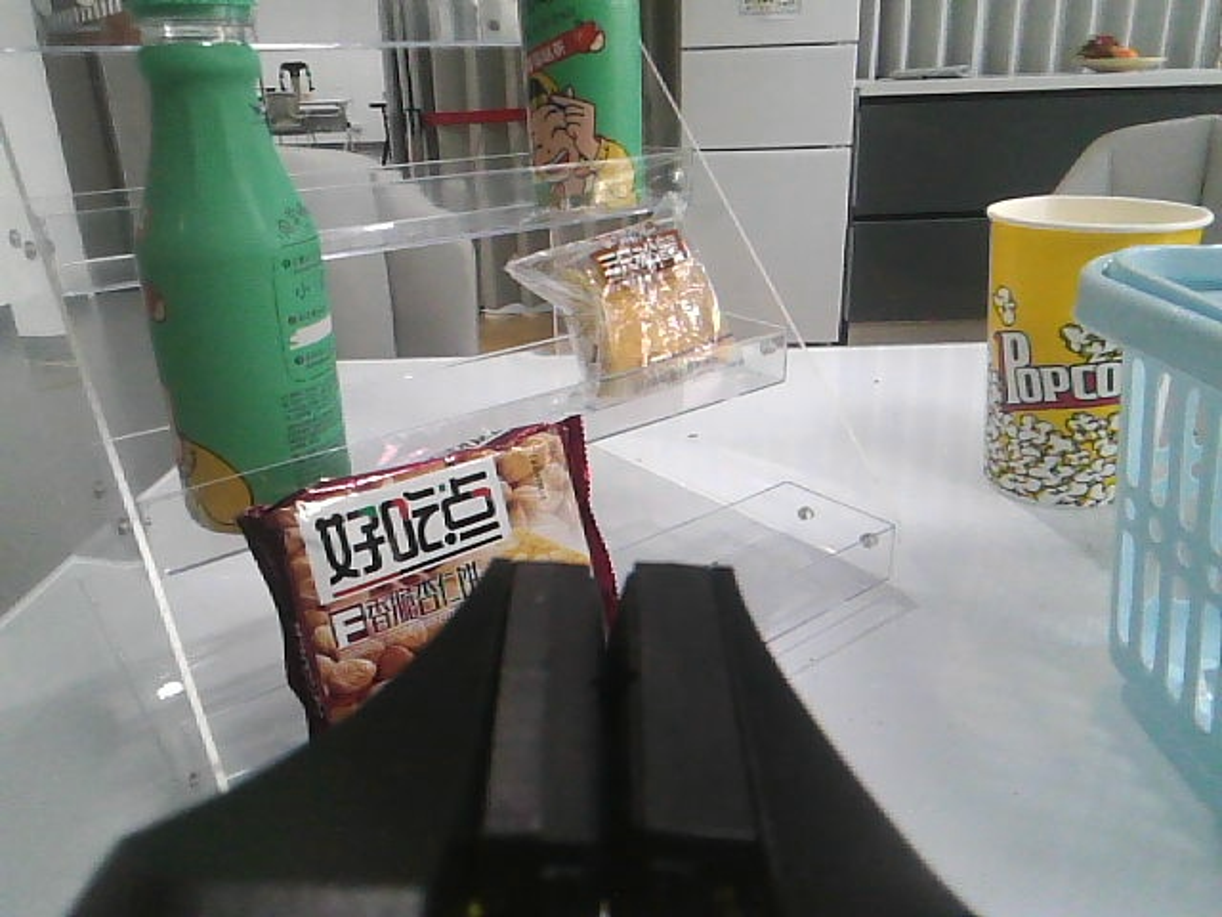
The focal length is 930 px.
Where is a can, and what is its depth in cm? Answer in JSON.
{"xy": [583, 106], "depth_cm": 50.5}
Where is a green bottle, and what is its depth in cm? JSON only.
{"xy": [239, 308], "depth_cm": 34.1}
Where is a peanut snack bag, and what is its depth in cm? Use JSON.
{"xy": [430, 554], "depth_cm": 35.7}
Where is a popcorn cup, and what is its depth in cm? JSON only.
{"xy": [1070, 344], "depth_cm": 54.6}
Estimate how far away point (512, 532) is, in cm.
37.8
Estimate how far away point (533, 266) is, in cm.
47.7
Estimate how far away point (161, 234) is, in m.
0.33
